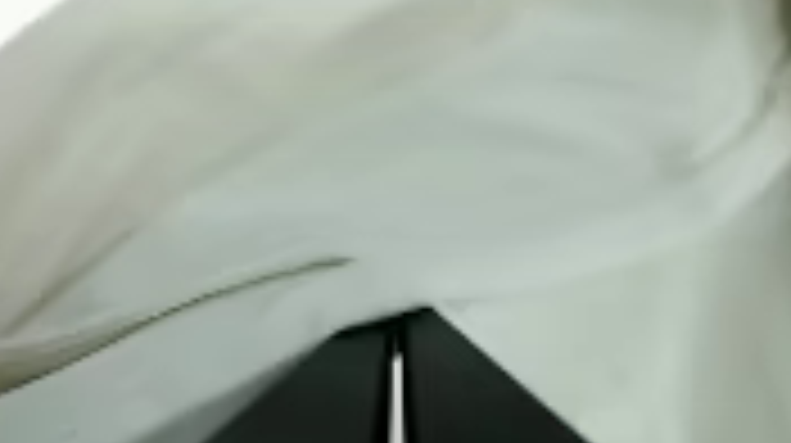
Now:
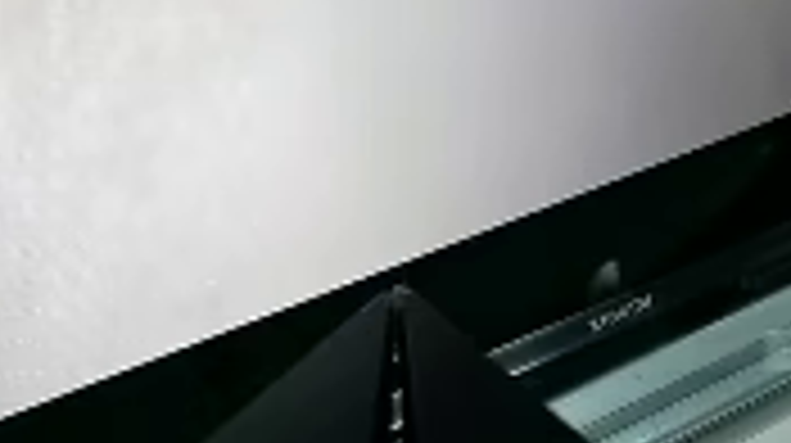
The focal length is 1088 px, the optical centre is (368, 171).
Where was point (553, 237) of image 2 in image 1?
out of view
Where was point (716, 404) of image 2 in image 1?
out of view
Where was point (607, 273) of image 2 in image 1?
out of view
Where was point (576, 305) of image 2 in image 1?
out of view
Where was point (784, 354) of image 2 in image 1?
out of view
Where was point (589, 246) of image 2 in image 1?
out of view
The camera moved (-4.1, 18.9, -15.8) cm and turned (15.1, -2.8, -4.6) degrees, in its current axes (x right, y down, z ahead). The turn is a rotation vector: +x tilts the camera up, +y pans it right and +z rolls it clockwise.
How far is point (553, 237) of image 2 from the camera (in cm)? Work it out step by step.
Match in image 1: out of view, so can't triangulate
Depth ≈ 39.3 cm
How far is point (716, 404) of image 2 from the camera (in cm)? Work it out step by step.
Match in image 1: out of view, so can't triangulate
Depth ≈ 42.4 cm
